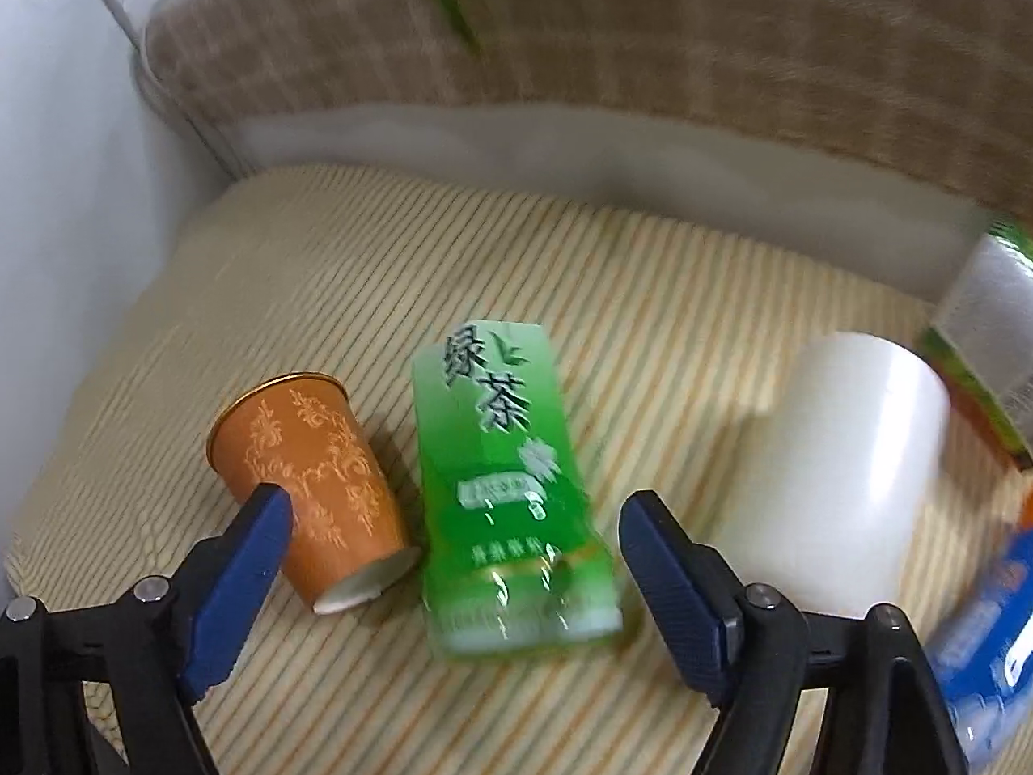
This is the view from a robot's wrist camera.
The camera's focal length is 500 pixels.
If you stretched a string from the green tea bottle at (x=504, y=505) straight to the white tub at (x=840, y=461), how long would it be?
[A] 1.1 in
[B] 4.1 in
[C] 8.1 in
[D] 2.1 in
Answer: B
Find the true width of the green tea bottle at (x=504, y=505).
[A] 1.1 in
[B] 2.1 in
[C] 0.6 in
Answer: B
Which one is closer up, the orange paper cup at (x=310, y=479) or the white tub at (x=840, y=461)?
[A] the orange paper cup
[B] the white tub
Answer: B
